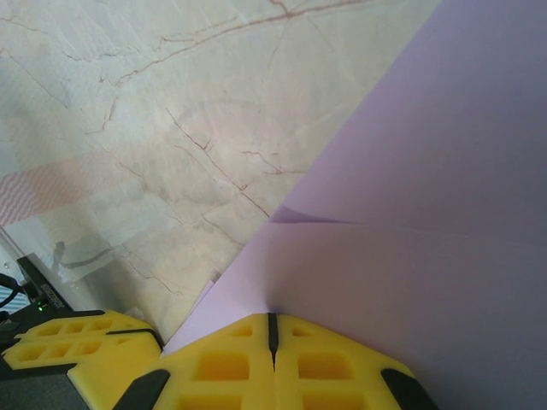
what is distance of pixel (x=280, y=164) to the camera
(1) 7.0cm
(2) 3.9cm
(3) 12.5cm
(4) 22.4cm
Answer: (1) 7.0cm
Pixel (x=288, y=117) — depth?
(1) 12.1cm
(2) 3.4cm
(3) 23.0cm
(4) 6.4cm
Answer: (4) 6.4cm
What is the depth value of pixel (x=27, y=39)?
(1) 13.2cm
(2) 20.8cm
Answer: (1) 13.2cm
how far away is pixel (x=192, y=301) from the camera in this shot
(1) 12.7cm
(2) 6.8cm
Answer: (1) 12.7cm
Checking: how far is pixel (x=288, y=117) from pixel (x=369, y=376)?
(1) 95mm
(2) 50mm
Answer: (2) 50mm
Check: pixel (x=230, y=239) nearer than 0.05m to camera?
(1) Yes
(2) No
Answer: (2) No
